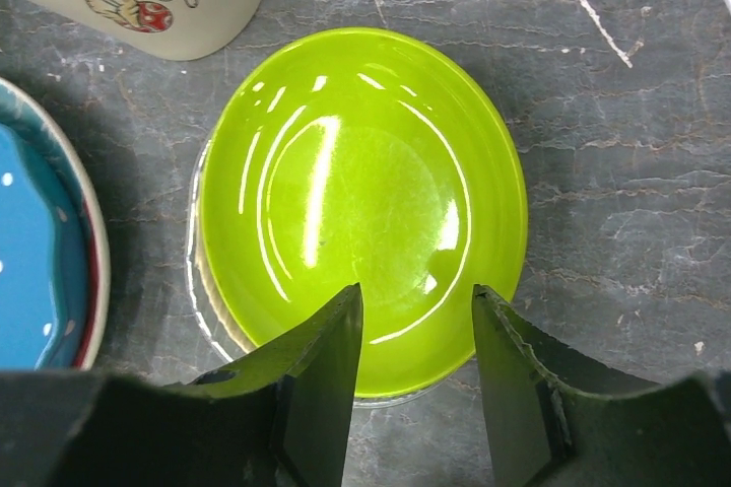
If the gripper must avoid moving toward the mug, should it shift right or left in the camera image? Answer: right
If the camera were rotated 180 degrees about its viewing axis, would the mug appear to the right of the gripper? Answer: yes
